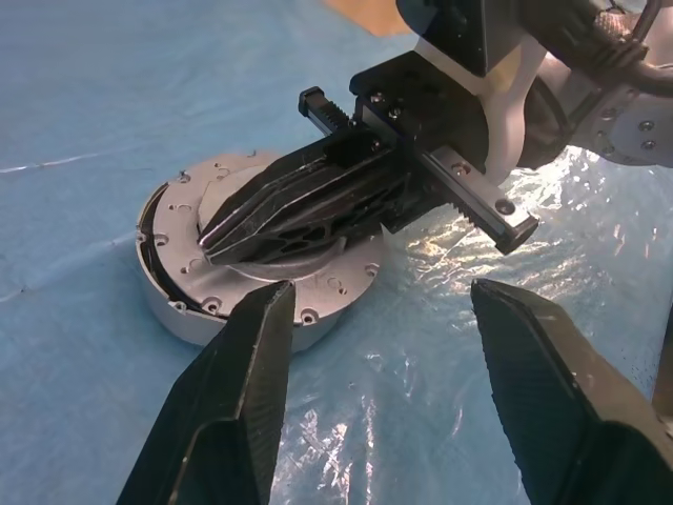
The spot at (179, 256) lies at roughly 14.4 centimetres from the camera.
The distance from the spot at (104, 42) to the spot at (156, 133) is 11.1 centimetres.
Checking the spot at (302, 485) against the spot at (227, 31), the one with less depth is the spot at (302, 485).
The spot at (328, 299) is at a depth of 15.0 centimetres.
The spot at (104, 42) is at a depth of 28.7 centimetres.
Seen from the camera, of the spot at (168, 216) and the spot at (156, 133) the further one is the spot at (156, 133).
In the real scene, the spot at (168, 216) and the spot at (227, 31) are separated by 26.4 centimetres, point to point.
Measured in 3D, the distance from the spot at (328, 299) to the spot at (179, 256) is 5.4 centimetres.
